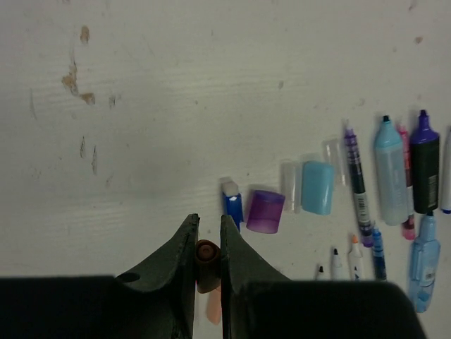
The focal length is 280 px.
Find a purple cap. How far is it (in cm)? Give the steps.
Location: (266, 206)
Endpoints: (261, 232), (270, 191)
Apparent span = sqrt((270 - 261)**2 + (232 - 191)**2) = 42 px
Physical span ~ 3.3 cm
Distance = focal length * physical span / apparent span = 280 * 3.3 / 42 = 22.0 cm
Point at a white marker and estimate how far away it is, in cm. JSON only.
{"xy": [356, 257], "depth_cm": 25.5}
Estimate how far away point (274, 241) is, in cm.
23.6
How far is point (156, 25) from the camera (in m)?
0.176
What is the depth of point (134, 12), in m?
0.171
